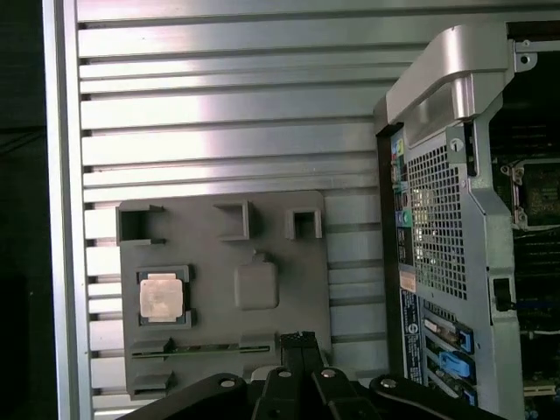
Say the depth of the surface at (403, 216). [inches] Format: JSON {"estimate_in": 13}
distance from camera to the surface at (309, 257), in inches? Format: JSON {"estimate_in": 15}
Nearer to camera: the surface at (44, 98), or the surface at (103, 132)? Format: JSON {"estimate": "surface at (103, 132)"}
